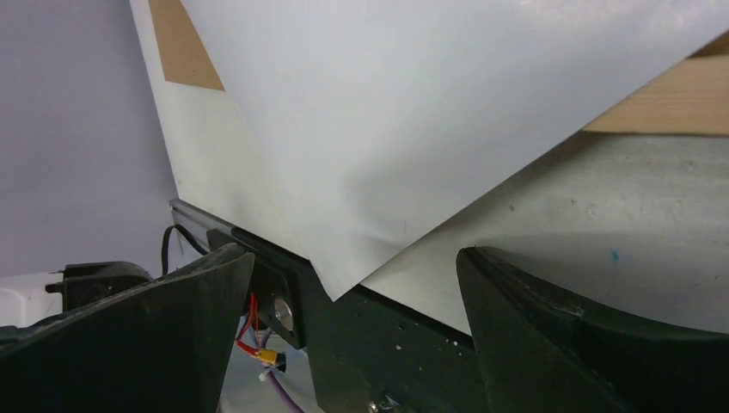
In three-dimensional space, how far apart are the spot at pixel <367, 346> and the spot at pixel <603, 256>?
About 15.8 cm.
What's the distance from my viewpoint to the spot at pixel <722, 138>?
About 8.5 cm.
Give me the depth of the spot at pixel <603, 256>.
About 11.1 cm.
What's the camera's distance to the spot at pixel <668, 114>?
About 8.1 cm.
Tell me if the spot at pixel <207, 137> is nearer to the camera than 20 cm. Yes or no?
No.
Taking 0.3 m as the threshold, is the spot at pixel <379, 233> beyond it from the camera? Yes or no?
No.
